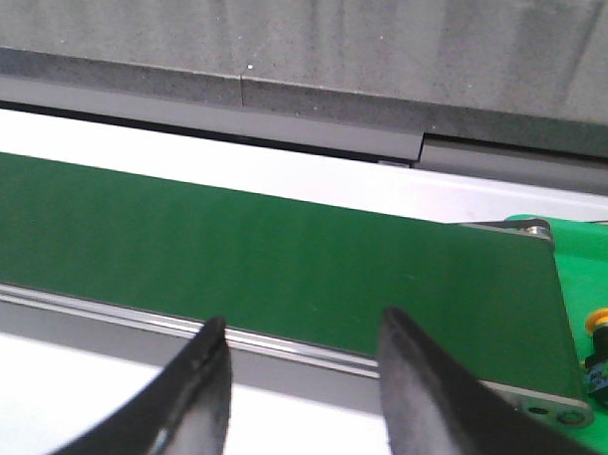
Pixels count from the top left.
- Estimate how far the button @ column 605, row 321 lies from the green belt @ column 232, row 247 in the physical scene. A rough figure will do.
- 309 millimetres
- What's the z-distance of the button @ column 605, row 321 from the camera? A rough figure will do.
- 406 millimetres
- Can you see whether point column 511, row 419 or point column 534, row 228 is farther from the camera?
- point column 534, row 228
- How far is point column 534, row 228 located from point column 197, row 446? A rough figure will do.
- 409 millimetres
